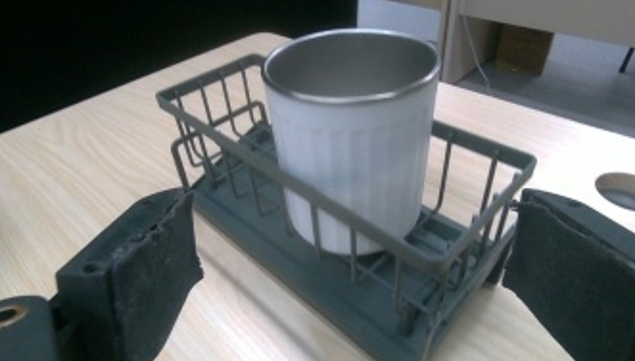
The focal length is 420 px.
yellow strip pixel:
yellow strip not found
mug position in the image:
(350, 143)
